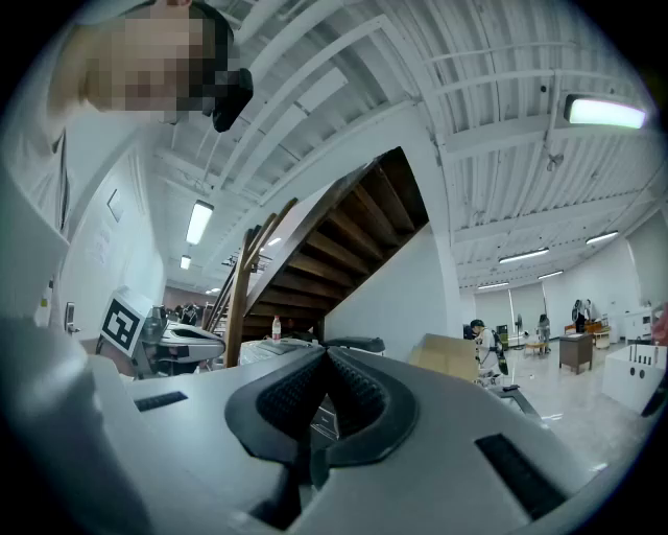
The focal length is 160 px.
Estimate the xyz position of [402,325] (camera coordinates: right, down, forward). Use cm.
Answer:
(82.7, 70.6, 174.4)

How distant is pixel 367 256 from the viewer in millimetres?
1914

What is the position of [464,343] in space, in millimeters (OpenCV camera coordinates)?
(1346, 782, 1240)

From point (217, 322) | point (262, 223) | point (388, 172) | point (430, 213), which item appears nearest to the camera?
point (388, 172)

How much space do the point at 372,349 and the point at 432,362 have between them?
23.85 inches

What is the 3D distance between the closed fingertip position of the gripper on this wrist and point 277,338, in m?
1.245

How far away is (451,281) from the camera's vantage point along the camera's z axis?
1.844 metres

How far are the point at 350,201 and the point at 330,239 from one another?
0.423m

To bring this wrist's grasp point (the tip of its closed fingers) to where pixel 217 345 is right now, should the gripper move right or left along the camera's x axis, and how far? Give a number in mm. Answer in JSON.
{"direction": "left", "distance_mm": 181}

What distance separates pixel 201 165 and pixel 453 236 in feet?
9.618

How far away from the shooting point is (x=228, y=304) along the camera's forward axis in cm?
192.2

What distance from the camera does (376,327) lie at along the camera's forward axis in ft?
6.293

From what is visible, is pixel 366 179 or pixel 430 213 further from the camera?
pixel 430 213

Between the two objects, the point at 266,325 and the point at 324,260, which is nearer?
the point at 324,260

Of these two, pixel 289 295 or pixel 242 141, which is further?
pixel 289 295

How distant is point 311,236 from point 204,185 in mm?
1131

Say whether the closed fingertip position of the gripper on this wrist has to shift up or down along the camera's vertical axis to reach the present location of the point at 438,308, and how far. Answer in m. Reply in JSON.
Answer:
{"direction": "down", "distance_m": 0.422}

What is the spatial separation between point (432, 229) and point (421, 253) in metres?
0.329

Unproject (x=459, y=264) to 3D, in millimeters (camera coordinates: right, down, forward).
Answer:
(3145, -53, 3309)

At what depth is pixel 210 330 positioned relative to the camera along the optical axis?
7.324 feet

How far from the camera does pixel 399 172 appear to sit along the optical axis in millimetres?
1204

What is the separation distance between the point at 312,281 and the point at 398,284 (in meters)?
1.063

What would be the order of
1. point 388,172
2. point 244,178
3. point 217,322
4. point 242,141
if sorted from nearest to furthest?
1. point 242,141
2. point 244,178
3. point 388,172
4. point 217,322

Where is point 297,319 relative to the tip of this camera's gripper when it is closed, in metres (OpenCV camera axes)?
(-0.515, 0.711, 2.097)

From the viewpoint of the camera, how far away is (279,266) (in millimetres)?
1327

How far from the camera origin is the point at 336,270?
1.858 m

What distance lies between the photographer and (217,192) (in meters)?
1.107
